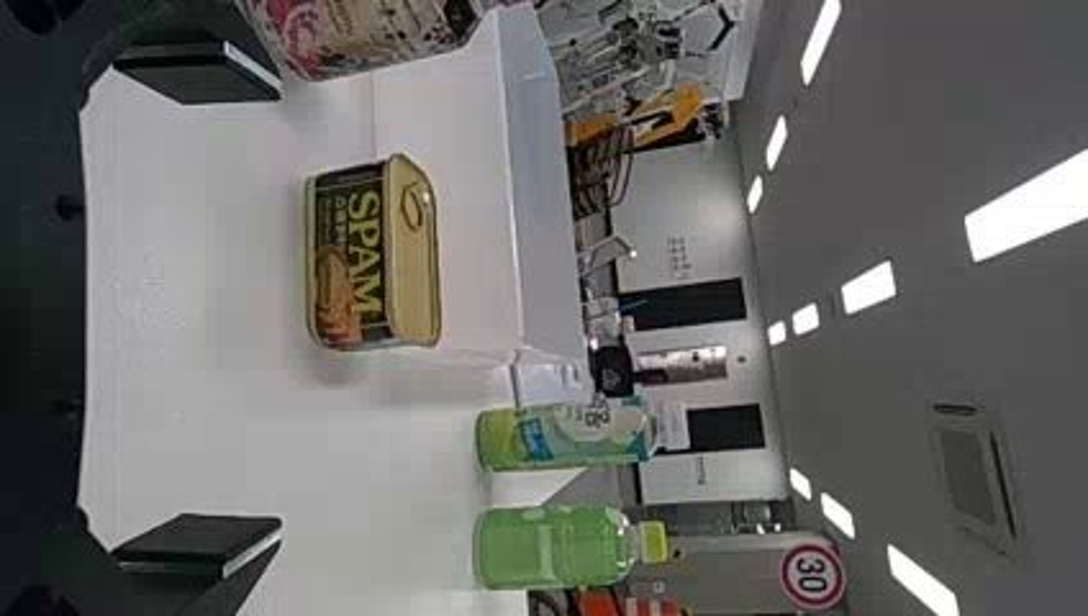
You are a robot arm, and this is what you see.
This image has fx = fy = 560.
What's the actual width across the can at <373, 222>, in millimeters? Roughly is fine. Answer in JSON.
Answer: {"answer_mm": 73}
